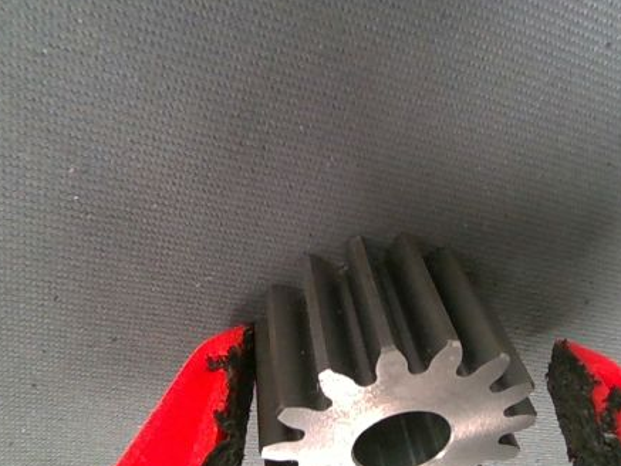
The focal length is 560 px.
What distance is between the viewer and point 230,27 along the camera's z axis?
67 millimetres

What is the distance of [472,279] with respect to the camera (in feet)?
0.312

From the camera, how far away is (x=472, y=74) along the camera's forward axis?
0.074 meters

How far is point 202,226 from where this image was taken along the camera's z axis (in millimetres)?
83

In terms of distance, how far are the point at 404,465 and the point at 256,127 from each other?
5.7cm

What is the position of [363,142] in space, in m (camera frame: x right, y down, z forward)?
(0.008, -0.013, 0.078)

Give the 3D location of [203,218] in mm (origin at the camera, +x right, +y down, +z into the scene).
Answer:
(-15, -2, 82)

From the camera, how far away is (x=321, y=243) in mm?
87

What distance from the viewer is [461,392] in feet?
0.253

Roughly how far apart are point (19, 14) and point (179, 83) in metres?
0.019

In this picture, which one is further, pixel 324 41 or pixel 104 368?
pixel 104 368

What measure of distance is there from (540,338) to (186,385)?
0.068 metres

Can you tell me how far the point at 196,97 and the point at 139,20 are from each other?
1.1 centimetres

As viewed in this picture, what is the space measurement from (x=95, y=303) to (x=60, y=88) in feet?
0.115

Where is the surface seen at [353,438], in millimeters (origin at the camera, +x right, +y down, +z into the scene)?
(6, 29, 79)

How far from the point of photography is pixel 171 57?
0.225 ft

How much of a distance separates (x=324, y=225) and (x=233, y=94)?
2.5cm

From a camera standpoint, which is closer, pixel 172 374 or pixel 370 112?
pixel 370 112

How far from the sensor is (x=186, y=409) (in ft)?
0.250

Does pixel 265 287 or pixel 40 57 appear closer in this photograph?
pixel 40 57

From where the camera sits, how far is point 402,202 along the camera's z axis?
3.33 inches
